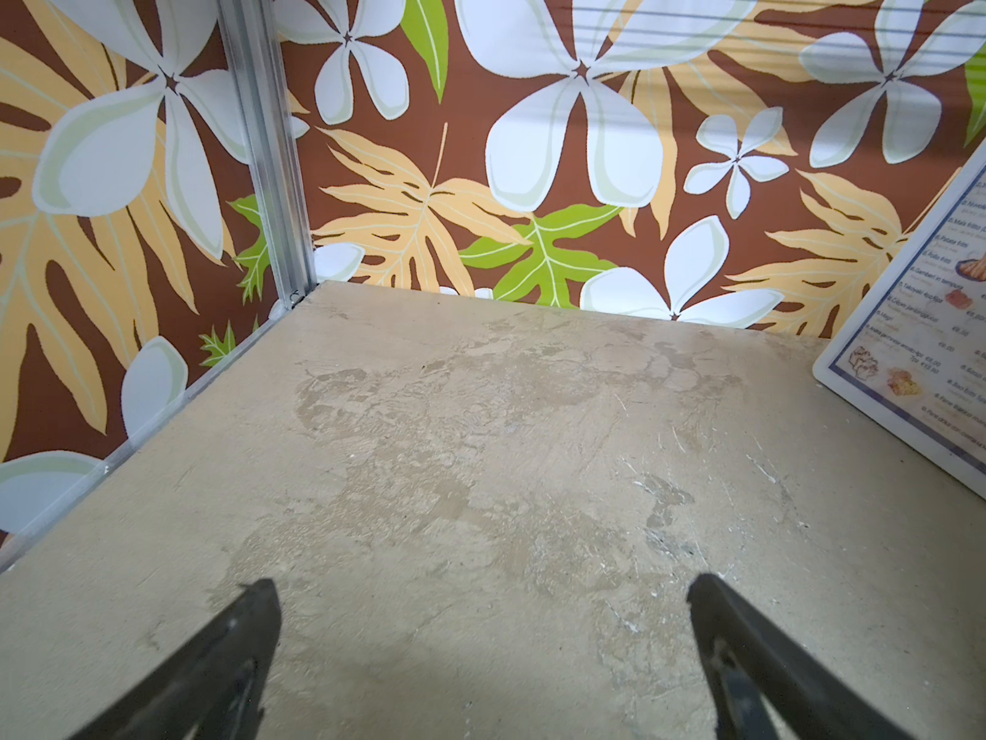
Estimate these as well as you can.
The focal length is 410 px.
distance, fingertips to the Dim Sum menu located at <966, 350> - 407 mm
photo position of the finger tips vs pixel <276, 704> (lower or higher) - higher
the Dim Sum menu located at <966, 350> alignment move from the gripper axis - 346 mm to the right / 38 mm down
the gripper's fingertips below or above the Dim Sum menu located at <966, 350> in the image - below
